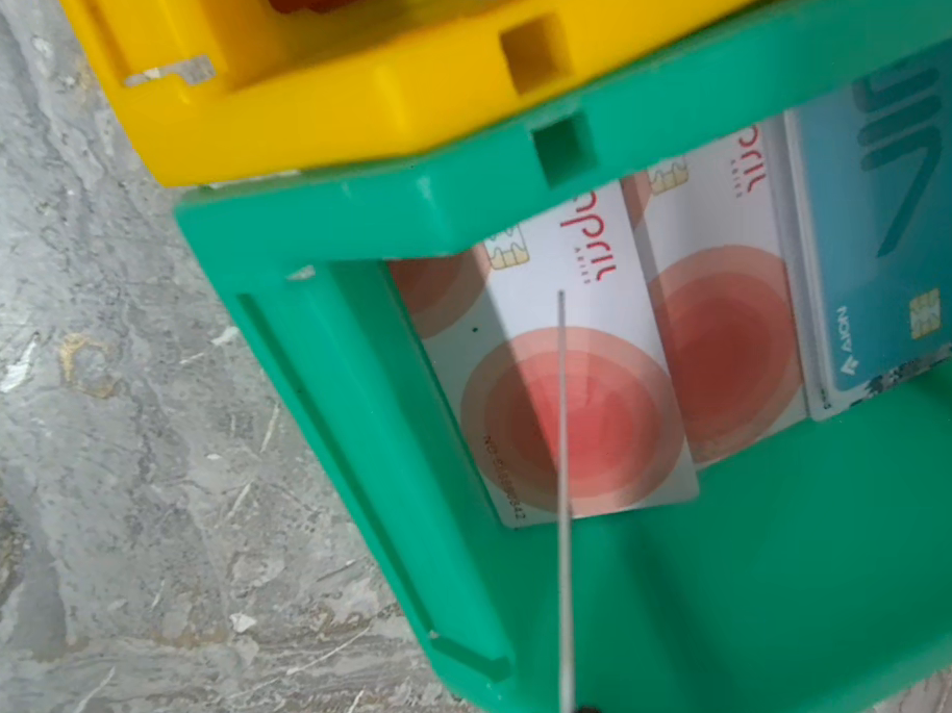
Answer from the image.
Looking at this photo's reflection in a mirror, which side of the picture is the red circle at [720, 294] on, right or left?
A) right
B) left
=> B
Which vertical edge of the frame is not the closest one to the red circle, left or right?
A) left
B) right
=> A
